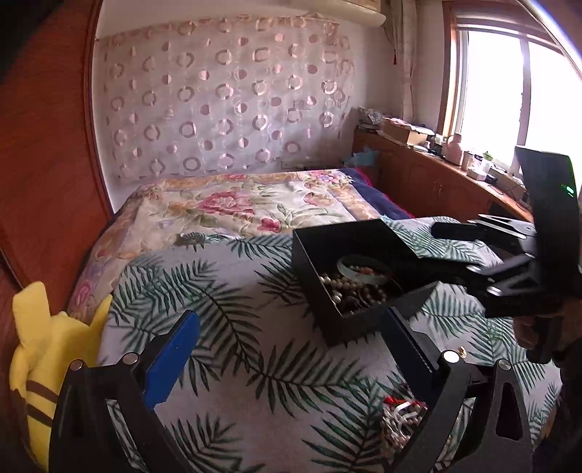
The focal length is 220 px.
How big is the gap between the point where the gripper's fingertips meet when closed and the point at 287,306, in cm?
11.8

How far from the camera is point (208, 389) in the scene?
0.162 metres

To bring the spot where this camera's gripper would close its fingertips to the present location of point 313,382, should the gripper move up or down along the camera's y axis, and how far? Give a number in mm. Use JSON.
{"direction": "down", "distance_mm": 87}

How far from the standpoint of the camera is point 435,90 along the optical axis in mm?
1308

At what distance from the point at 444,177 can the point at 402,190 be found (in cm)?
43.0

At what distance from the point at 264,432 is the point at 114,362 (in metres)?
0.169

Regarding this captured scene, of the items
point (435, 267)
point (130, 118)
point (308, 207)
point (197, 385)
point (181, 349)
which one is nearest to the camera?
point (181, 349)

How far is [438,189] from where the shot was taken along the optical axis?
1.273 meters

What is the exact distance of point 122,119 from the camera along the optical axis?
1.270m

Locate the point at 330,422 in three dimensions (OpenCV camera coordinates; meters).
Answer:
(0.034, 0.147, 0.144)

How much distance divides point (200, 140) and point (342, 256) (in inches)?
73.92

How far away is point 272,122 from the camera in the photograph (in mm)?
1779

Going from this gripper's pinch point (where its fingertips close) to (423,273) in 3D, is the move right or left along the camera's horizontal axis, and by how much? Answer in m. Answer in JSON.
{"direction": "right", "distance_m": 0.104}

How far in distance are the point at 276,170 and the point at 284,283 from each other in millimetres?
1974

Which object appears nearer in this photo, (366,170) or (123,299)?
(123,299)

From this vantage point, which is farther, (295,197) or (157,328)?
(295,197)

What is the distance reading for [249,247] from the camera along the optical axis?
1.061 ft

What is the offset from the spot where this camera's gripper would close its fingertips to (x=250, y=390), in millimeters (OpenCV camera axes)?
(-35, 92, 36)

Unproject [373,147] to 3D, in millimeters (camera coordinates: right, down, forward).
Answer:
(768, -924, 1819)

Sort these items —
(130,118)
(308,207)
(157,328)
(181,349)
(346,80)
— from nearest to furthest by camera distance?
(181,349) → (157,328) → (308,207) → (130,118) → (346,80)

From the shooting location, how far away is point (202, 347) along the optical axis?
0.640ft

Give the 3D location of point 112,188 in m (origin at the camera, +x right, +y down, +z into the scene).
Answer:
(-1.688, -0.564, 1.573)

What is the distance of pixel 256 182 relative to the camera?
1.257 m

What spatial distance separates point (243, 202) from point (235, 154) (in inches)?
41.64

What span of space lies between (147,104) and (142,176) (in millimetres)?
667

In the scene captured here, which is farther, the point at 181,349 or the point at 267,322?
the point at 267,322

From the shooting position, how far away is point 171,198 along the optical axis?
1.034 metres
